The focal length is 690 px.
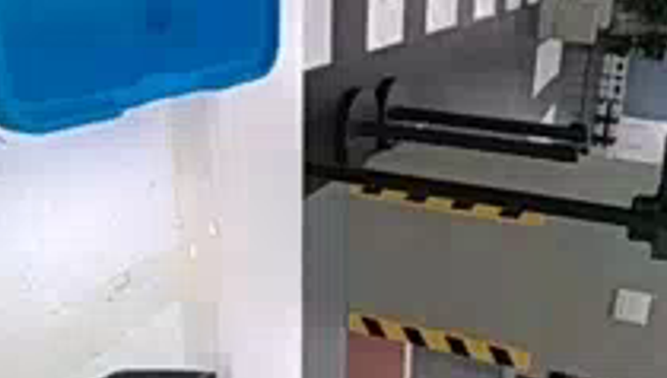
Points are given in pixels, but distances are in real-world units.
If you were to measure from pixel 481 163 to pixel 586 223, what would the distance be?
57.9cm

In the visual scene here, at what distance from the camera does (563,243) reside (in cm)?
248.0

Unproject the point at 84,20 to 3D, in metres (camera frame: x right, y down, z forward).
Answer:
(-0.151, -0.105, 0.459)

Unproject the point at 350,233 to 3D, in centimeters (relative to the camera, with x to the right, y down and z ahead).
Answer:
(8.1, 18.2, 286.8)

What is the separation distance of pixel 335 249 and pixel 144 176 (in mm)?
2279

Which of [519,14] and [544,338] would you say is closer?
[544,338]

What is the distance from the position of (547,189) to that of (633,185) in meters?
0.37

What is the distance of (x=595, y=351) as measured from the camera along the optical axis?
2.54m

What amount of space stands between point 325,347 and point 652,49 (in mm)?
9154

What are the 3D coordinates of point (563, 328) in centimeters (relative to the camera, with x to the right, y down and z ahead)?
(89.2, 54.8, 257.4)

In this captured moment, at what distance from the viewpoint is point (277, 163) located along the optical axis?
0.69 metres

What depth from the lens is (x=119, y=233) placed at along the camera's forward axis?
0.52 metres

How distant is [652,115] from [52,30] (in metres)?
11.19

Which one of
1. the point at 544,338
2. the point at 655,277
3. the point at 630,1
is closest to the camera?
the point at 655,277

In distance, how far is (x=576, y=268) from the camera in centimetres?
248.2

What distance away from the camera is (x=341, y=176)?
193.3 centimetres

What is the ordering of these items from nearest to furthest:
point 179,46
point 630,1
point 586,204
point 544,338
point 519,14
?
1. point 179,46
2. point 586,204
3. point 544,338
4. point 519,14
5. point 630,1

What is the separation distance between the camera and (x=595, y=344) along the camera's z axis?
8.311 feet

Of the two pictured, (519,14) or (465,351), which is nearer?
(465,351)

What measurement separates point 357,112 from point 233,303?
2.08m

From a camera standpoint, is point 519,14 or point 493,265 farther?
point 519,14

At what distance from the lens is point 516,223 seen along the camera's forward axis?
2543 millimetres

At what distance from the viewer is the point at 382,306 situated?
289.4cm
